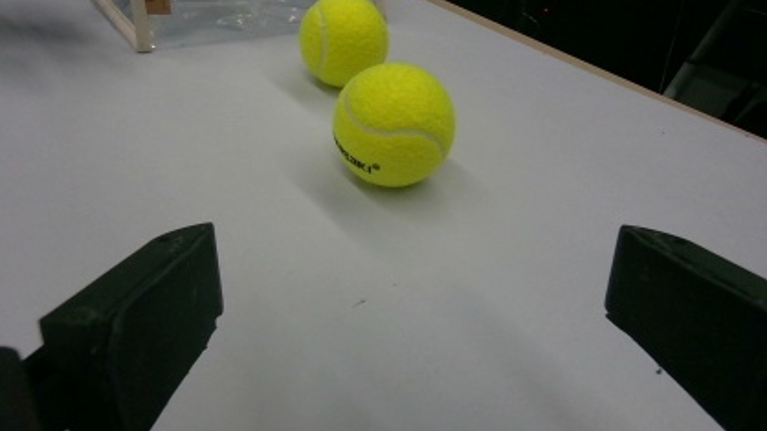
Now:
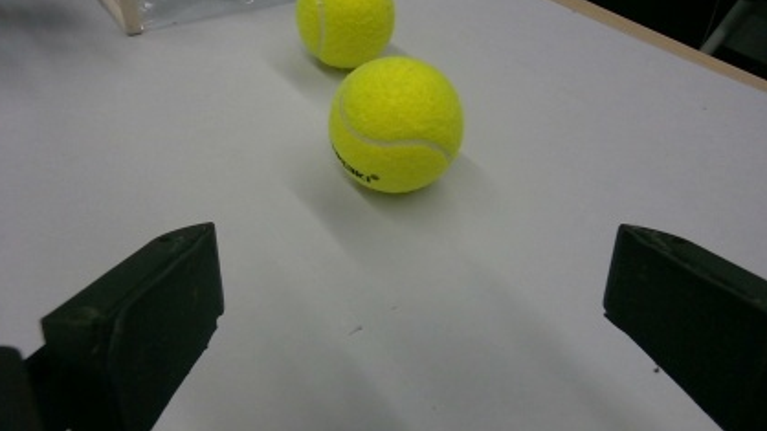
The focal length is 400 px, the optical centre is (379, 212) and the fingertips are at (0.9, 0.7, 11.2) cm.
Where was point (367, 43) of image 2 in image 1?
[365, 62]
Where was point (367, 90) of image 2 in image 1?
[371, 86]
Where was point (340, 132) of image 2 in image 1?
[345, 125]
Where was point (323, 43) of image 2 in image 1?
[324, 61]
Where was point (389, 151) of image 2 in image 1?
[390, 139]
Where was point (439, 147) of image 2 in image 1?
[435, 139]
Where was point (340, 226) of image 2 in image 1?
[342, 215]
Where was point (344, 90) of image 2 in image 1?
[349, 89]
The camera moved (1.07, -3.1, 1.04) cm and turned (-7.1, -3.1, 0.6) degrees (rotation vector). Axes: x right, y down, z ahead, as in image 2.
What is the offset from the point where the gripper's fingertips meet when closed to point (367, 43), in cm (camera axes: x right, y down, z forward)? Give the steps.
Same point in image 1: (365, 62)
Lens distortion: small
Without the rotation = (365, 62) rotated by (7.1, 3.1, -0.6) degrees = (385, 3)
Shift in y = 3 − 43 = -40 px
Pixels from centre = 3 − 212 = -209 px
Depth = (focal length × move down − pixels from centre × move ahead) / shift = (400 × (-3.1) − (-209) × 1.04) / (-40) = (-1240 − (-217.36)) / (-40) = -1022.64 / (-40) = 25.6 cm
Right of the camera = (x − centre x) × depth / focal length = (367 − 379) × 25.6 / 400 = -0.8 cm
Down from the camera = (y − centre y) × depth / focal length = (43 − 212) × 25.6 / 400 = -10.8 cm
Offset = (right, down, depth) − fingertips = (-0.8, -10.8, 25.6) − (0.9, 0.7, 11.2) = (-1.7, -11.5, 14.4) cm
Between the fingers? no
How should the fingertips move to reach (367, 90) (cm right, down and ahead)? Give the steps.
Same point in image 1: (371, 86)
Lens distortion: small
Without the rotation = (371, 86) rotated by (7.1, 3.1, -0.6) degrees = (391, 29)
Shift in y = 29 − 90 = -61 px
Pixels from centre = 29 − 212 = -183 px
Depth = (focal length × move down − pixels from centre × move ahead) / shift = (400 × (-3.1) − (-183) × 1.04) / (-61) = (-1240 − (-190.32)) / (-61) = -1049.68 / (-61) = 17.2 cm
Right of the camera = (x − centre x) × depth / focal length = (367 − 379) × 17.2 / 400 = -0.5 cm
Down from the camera = (y − centre y) × depth / focal length = (90 − 212) × 17.2 / 400 = -5.2 cm
Offset = (right, down, depth) − fingertips = (-0.5, -5.2, 17.2) − (0.9, 0.7, 11.2) = (-1.4, -5.9, 6.0) cm
Between the fingers? no
